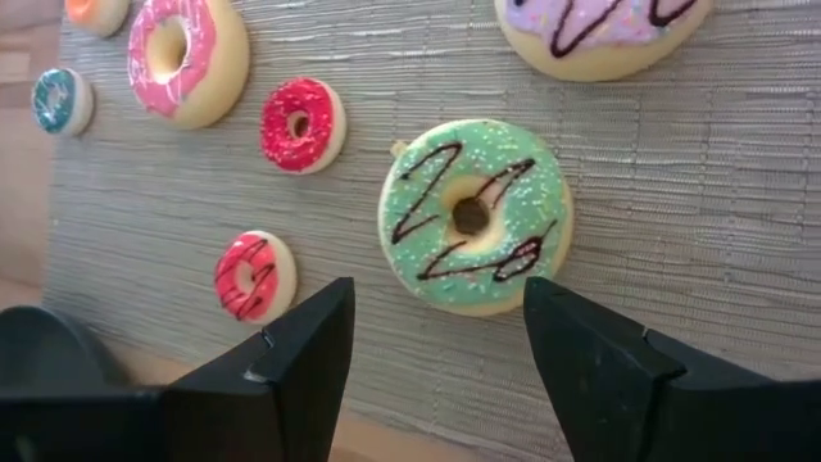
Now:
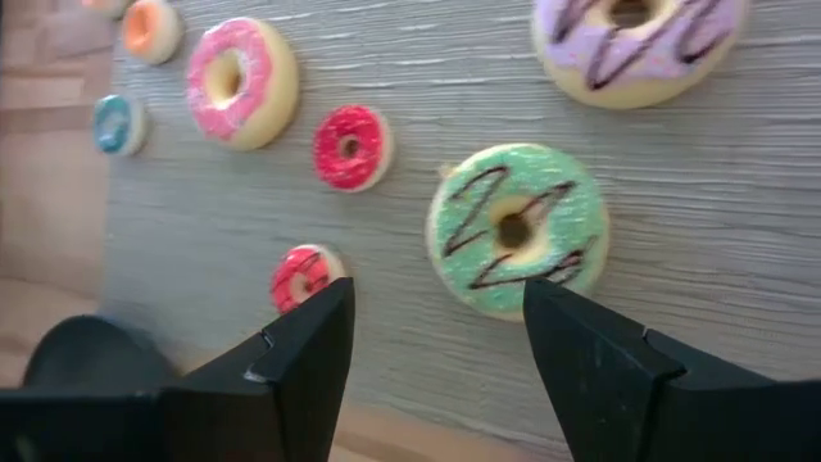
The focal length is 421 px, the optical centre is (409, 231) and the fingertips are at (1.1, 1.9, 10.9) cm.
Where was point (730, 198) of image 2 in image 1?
[705, 181]
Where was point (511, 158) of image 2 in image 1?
[465, 134]
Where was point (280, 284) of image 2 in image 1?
[224, 273]
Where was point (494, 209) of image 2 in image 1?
[446, 191]
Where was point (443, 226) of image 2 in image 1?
[391, 210]
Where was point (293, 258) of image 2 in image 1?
[239, 245]
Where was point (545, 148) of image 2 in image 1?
[503, 123]
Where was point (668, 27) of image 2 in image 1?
out of view
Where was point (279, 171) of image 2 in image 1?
[226, 152]
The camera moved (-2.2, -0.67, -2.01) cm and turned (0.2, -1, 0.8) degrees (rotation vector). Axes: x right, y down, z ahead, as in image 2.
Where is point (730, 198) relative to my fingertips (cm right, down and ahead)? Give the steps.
Same point in image 1: (705, 181)
Lens distortion: small
With the camera's turn undone = (705, 181) rotated by (-0.2, 1, -0.8) degrees = (715, 178)
Parallax in y = 178 − 198 = -20 px
Pixels from centre = 178 − 231 = -53 px
Depth = (focal length × move down − pixels from centre × move ahead) / parallax = (421 × (-0.67) − (-53) × (-2.01)) / (-20) = (-282.07 − 106.53) / (-20) = -388.6 / (-20) = 19.4 cm
Right of the camera ≈ 15.0 cm
Down from the camera ≈ -1.6 cm
Offset = (right, down, depth) − fingertips = (15.0, -1.6, 19.4) − (1.1, 1.9, 10.9) = (13.9, -3.5, 8.5) cm
Is that point where the fingertips would close? no
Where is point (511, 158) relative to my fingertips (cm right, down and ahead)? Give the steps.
Same point in image 1: (465, 134)
Lens distortion: small
With the camera's turn undone = (465, 134) rotated by (-0.2, 1, -0.8) degrees = (471, 134)
Parallax in x = 471 − 511 = -40 px
Pixels from centre = 471 − 409 = 62 px
Depth = (focal length × move right − pixels from centre × move ahead) / parallax = (421 × (-2.2) − 62 × (-2.01)) / (-40) = (-926.2 − (-124.62)) / (-40) = -801.58 / (-40) = 20.0 cm
Right of the camera = (x − centre x) × depth / focal length = (511 − 409) × 20.0 / 421 = 4.8 cm
Down from the camera = (y − centre y) × depth / focal length = (158 − 231) × 20.0 / 421 = -3.5 cm
Offset = (right, down, depth) − fingertips = (4.8, -3.5, 20.0) − (1.1, 1.9, 10.9) = (3.7, -5.4, 9.1) cm
Is that point where the fingertips would close? no
